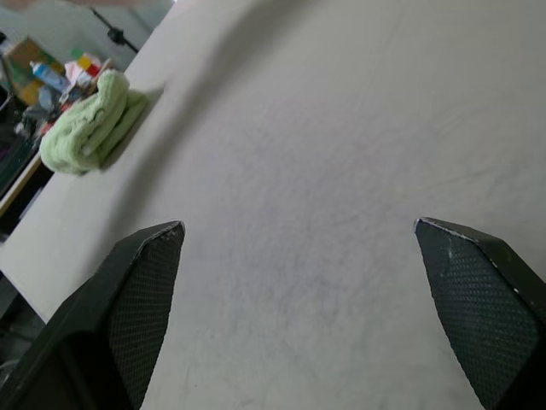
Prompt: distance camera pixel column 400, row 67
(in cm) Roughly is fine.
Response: Estimated at 21 centimetres.

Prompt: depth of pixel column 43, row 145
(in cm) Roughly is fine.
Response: 49 centimetres, roughly.

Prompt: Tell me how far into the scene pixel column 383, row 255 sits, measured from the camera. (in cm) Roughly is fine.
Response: I'd estimate 15 centimetres.

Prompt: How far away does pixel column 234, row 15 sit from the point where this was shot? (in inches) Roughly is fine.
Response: The depth is 18 inches.

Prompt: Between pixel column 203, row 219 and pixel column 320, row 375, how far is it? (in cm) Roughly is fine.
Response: Looks like 14 centimetres.

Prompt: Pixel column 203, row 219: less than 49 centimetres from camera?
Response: yes

